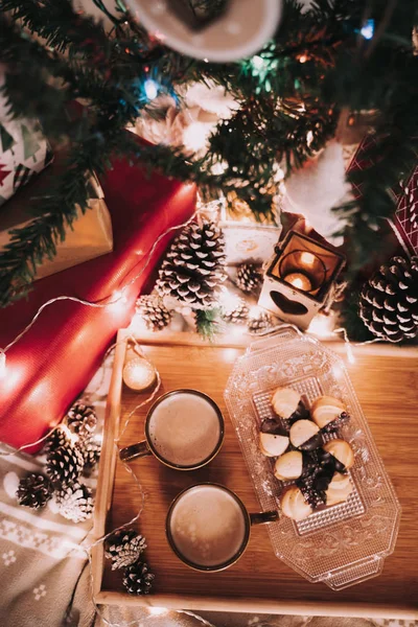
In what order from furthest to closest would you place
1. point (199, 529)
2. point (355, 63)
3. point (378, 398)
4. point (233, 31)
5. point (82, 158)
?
point (378, 398) > point (199, 529) > point (82, 158) > point (355, 63) > point (233, 31)

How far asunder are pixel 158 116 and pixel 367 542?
0.71 metres

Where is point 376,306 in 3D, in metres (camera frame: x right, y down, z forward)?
(0.29, -0.01, 0.79)

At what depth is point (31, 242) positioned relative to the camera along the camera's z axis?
0.53 meters

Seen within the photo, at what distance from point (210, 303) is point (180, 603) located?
0.48 metres

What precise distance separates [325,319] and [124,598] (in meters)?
0.61

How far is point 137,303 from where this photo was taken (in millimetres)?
907

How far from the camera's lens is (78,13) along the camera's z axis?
1.82 ft

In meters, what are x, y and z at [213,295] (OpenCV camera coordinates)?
(0.01, -0.03, 0.81)

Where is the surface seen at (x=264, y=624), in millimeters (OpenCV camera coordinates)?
(102, 567, 844)

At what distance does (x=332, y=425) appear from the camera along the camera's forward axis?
2.52ft

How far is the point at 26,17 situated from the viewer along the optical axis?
0.55 meters

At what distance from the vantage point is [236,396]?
0.80 meters

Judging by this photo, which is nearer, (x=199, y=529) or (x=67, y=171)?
(x=67, y=171)

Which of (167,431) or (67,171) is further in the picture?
(167,431)

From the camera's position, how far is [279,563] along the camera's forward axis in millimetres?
729

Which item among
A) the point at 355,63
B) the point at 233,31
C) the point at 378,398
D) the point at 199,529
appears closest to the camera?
the point at 233,31

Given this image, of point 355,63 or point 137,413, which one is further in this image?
point 137,413

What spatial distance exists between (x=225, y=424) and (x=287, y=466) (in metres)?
0.13

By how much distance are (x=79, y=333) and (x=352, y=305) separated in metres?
0.51

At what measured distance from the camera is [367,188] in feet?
1.51

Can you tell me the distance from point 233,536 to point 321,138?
0.56 metres

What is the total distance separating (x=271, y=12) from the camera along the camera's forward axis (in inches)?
13.0
